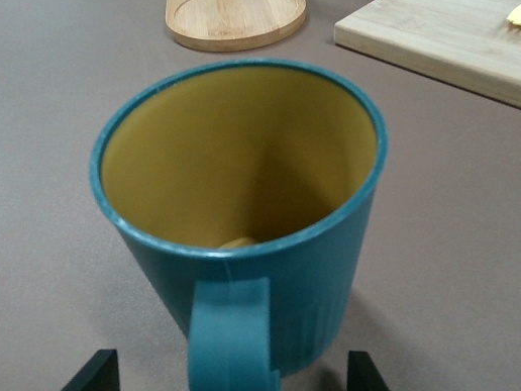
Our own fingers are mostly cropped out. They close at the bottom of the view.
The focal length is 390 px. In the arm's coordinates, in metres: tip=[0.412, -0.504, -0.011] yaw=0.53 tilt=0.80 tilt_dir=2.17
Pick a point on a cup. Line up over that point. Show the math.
Cup: at (235, 211)
Spot straight below the gripper: (233, 373)
Offset right in the picture ~ 0.003 m
Offset up in the picture ~ 0.065 m
Picture right, in the arm's axes = (cos(yaw), sin(yaw)) = (cos(0.53), sin(0.53)) = (0.863, 0.506)
Picture up, in the arm's axes = (-sin(yaw), cos(yaw)) = (-0.506, 0.863)
Move = offset right * picture right + offset up * picture up = 0.003 * (0.863, 0.506) + 0.065 * (-0.506, 0.863) = (-0.030, 0.058) m
New position = tip + move = (0.412, -0.504) + (-0.030, 0.058) = (0.382, -0.446) m
Length of the move = sqrt((-0.030)**2 + 0.058**2) = 0.065 m
Lined up to begin with (within 0.02 m)? 0.065 >= 0.02, so no
